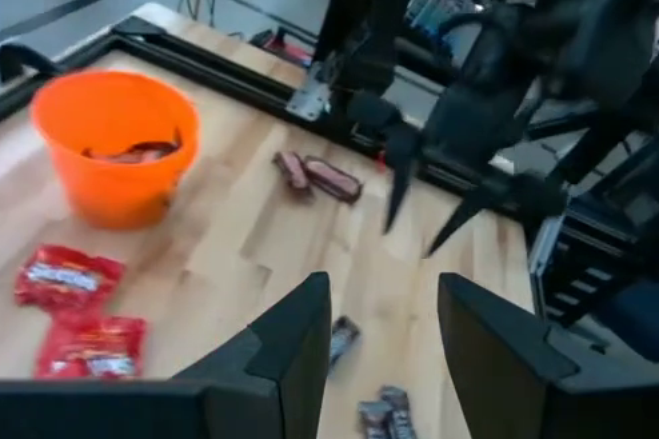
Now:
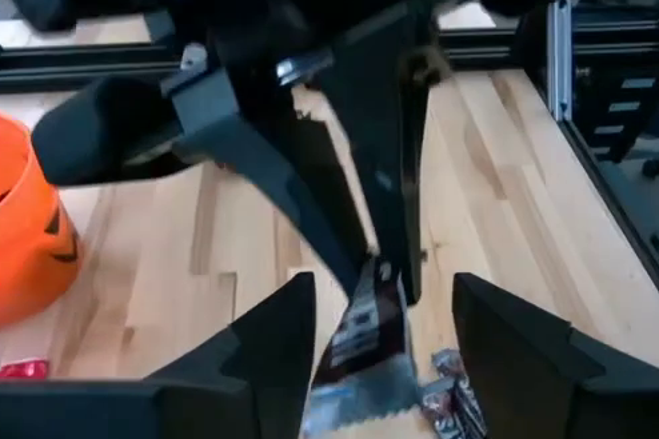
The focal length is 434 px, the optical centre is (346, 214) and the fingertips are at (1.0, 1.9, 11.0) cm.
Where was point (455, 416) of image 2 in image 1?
[384, 431]
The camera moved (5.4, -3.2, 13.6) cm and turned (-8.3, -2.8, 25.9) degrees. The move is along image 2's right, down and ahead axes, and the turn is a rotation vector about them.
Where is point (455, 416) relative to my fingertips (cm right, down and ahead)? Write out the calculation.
In image 1: (384, 431)
Lens distortion: small
With the camera's turn undone = (384, 431) rotated by (8.3, 2.8, -25.9) degrees = (476, 321)
Disparity in y = 321 - 416 = -95 px
Pixels from centre = 321 - 214 = 107 px
Depth = (focal length × move down - pixels from centre × move ahead) / disparity = (434 × (-3.2) - 107 × 13.6) / (-95) = (-1388.8 - 1455.2) / (-95) = -2844 / (-95) = 29.9 cm
Right of the camera ≈ 7.6 cm
Down from the camera ≈ 14.1 cm
Offset = (right, down, depth) - fingertips = (7.6, 14.1, 29.9) - (1.0, 1.9, 11.0) = (6.6, 12.2, 18.9) cm
Would closing now pinch that exact spot? no
